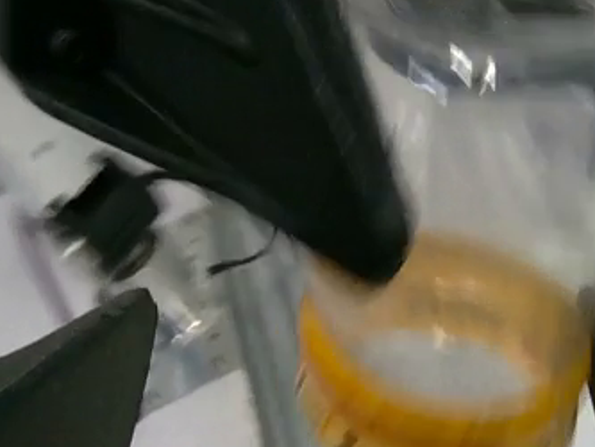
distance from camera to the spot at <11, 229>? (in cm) ~82.6 cm.
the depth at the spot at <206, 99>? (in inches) ~5.0 in.
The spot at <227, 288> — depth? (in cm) ~62.2 cm.
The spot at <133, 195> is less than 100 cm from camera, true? Yes.
